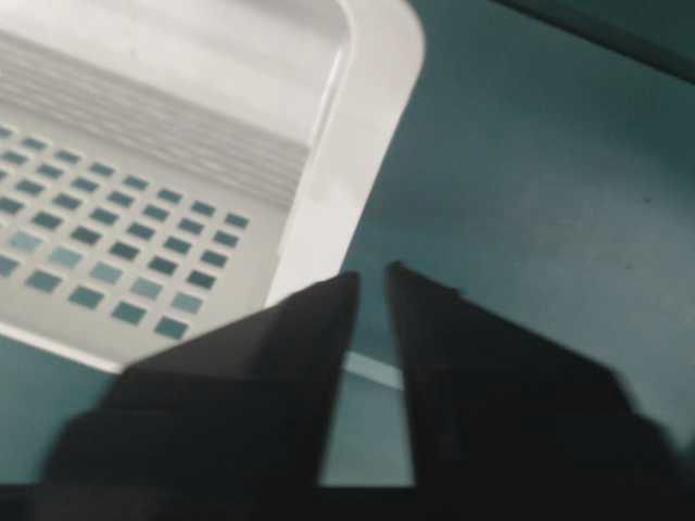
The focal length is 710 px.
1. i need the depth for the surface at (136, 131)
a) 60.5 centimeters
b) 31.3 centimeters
b
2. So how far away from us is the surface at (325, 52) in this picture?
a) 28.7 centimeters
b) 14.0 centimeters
a
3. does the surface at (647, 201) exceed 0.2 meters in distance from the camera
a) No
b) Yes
b
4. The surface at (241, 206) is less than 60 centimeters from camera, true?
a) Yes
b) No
a
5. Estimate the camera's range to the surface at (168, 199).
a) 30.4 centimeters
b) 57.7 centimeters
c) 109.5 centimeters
a
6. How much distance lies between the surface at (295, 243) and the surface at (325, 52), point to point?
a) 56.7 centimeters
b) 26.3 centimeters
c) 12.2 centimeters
c
